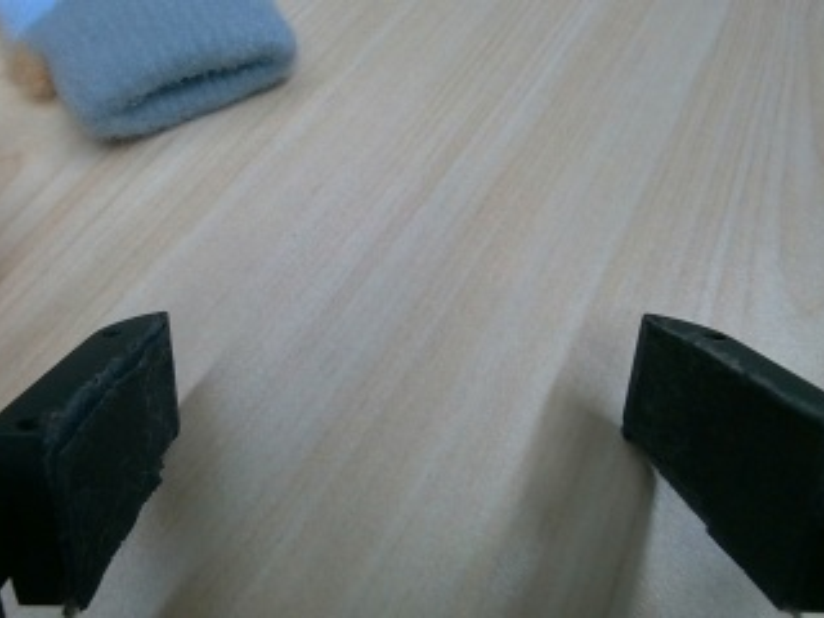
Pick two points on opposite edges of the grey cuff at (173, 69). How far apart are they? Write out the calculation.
Actual size ~ 5.6 cm
Endpoints: (50, 69), (289, 69)
Size in pixels = 289 - 50 = 239 px
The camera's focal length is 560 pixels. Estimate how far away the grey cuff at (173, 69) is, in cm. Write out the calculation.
Distance = focal length * actual size / size in pixels = 560 * 5.6 / 239 = 13.1 cm
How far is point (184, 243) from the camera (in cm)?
12.1
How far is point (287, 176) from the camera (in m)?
0.130
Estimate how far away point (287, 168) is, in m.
0.131
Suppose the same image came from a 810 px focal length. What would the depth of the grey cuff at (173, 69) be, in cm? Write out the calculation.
Distance = focal length * actual size / size in pixels = 810 * 5.6 / 239 = 19.0 cm
